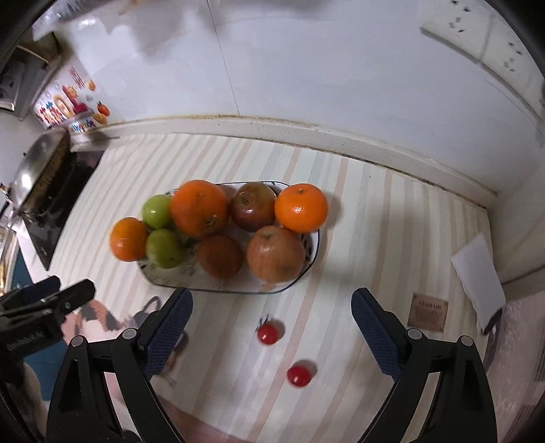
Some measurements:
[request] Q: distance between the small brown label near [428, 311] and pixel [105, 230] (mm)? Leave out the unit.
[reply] 599
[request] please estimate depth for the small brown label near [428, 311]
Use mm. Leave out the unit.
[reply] 226
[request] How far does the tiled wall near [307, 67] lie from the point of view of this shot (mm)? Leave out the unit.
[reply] 225
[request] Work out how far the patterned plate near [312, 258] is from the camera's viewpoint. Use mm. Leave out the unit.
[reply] 251
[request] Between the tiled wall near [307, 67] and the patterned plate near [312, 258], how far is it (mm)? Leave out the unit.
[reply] 261
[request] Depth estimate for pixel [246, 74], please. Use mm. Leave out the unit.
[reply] 260
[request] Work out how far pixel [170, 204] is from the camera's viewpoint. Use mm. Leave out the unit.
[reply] 275
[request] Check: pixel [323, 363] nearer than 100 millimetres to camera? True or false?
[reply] False
